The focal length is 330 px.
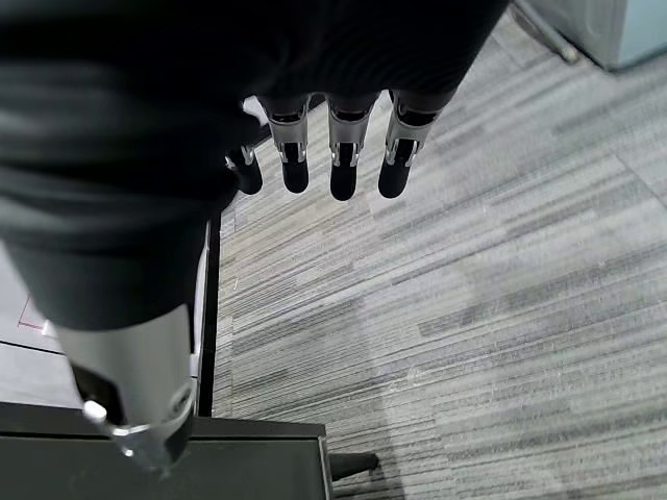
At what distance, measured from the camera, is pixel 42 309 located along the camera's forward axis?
6.5cm

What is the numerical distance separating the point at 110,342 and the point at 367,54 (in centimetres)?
7.6

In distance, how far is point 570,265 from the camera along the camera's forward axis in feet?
1.804

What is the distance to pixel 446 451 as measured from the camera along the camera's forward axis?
538 mm

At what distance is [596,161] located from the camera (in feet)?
1.930

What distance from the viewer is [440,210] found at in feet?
2.379

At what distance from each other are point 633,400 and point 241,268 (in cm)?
89.9

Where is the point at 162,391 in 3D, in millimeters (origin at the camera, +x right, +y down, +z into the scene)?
(-33, 27, 72)

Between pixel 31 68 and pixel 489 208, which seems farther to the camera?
pixel 489 208

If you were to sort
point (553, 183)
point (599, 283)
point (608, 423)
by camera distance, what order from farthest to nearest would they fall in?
point (553, 183) → point (599, 283) → point (608, 423)

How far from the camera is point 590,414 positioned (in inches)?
18.20

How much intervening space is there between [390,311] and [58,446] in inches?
23.02

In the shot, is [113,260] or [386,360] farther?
[386,360]

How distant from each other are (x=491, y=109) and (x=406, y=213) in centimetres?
29.8

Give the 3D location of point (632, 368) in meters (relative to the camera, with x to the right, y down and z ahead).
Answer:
(0.442, 0.144, 0.456)

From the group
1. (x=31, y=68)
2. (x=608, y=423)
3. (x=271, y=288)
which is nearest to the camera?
(x=31, y=68)

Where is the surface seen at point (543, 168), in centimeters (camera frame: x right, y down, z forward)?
(43.9, -18.7, 63.7)

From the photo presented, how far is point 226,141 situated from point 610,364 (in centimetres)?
62.3

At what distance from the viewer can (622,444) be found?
16.97 inches

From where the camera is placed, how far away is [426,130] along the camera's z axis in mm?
125

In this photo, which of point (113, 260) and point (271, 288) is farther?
point (271, 288)

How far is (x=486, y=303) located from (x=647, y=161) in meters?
0.349

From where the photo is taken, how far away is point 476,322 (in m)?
0.592
